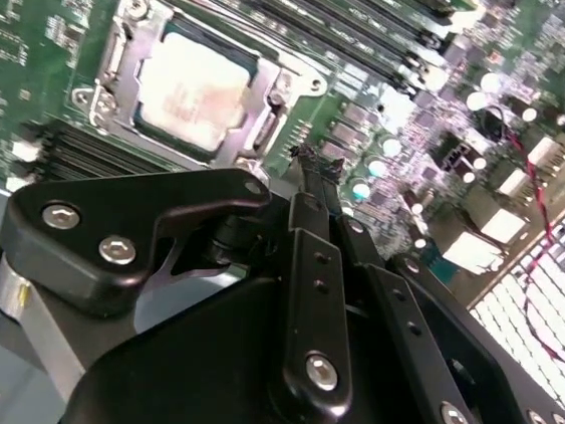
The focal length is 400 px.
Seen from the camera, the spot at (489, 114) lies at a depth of 7.1 inches.
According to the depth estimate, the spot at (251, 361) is 2.7 inches from the camera.
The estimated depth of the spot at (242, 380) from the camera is 2.5 inches.
